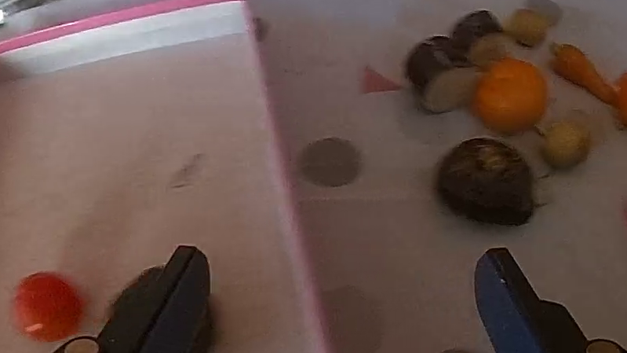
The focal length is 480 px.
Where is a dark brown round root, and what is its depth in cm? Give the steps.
Location: (486, 181)
Endpoints: (485, 137), (485, 222)
Apparent size = 222 - 137 = 85 px
Actual size ~ 3.8 cm
Depth = focal length * actual size / apparent size = 480 * 3.8 / 85 = 21.5 cm
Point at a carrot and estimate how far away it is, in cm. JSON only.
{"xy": [569, 60], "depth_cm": 28.6}
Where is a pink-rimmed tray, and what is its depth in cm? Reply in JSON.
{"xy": [107, 141], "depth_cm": 23.5}
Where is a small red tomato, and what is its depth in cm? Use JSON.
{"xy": [45, 302], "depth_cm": 15.1}
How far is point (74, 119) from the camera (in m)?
0.245
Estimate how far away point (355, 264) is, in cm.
19.6
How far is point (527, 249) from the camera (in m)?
0.204
